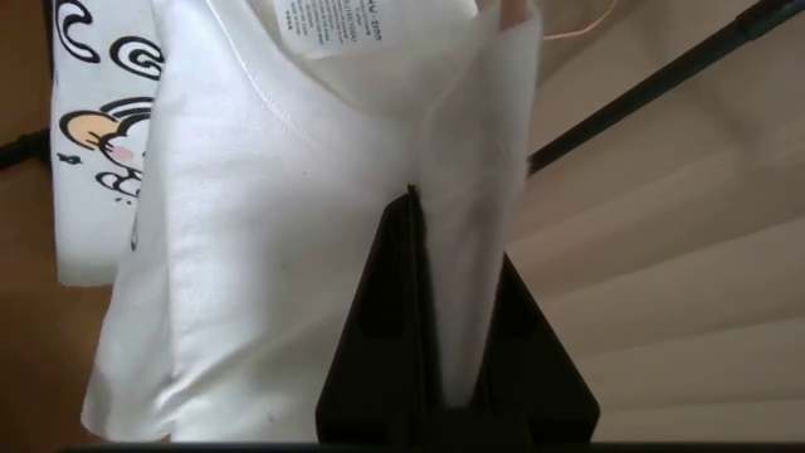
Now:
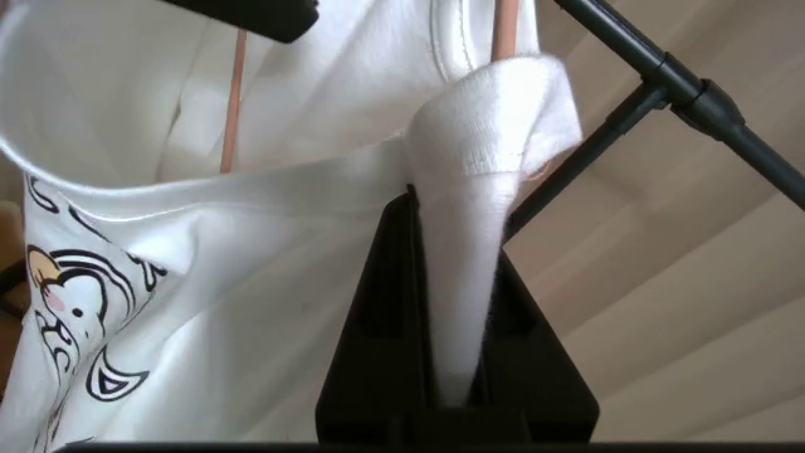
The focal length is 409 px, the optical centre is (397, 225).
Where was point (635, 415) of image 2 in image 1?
[659, 367]
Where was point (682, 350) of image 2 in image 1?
[734, 317]
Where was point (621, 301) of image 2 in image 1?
[684, 252]
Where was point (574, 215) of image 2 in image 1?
[660, 148]
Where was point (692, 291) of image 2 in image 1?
[771, 259]
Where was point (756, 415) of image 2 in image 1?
[793, 401]
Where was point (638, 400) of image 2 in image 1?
[667, 354]
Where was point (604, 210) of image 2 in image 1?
[698, 149]
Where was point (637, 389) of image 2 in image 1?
[669, 343]
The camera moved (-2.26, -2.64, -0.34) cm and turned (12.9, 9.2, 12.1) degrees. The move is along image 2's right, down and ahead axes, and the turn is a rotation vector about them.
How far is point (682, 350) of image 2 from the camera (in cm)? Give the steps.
Same point in image 1: (734, 317)
Lens distortion: too large to triangulate
Depth ≈ 77.6 cm
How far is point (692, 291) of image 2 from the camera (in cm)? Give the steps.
Same point in image 1: (771, 259)
Lens distortion: too large to triangulate
Depth ≈ 71.4 cm
